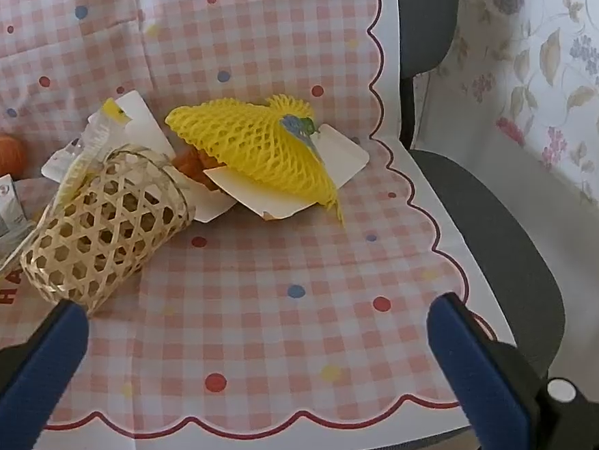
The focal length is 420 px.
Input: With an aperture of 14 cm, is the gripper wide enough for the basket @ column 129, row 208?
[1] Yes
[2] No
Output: 1
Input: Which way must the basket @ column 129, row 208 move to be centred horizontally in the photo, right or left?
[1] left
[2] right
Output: 2
